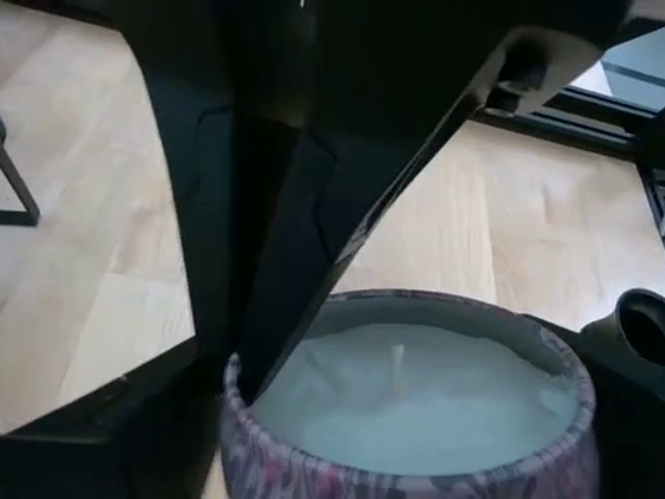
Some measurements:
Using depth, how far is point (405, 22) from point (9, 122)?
Approximately 37.7cm
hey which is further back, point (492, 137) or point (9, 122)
Point (492, 137)
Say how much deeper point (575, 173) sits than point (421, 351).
Approximately 34.5cm
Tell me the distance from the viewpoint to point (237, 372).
Approximately 8.0cm
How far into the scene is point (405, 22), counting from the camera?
Approximately 4.7cm
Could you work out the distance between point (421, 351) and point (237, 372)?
Approximately 4.5cm
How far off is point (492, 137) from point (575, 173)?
Approximately 9.2cm
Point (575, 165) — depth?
Approximately 45.7cm
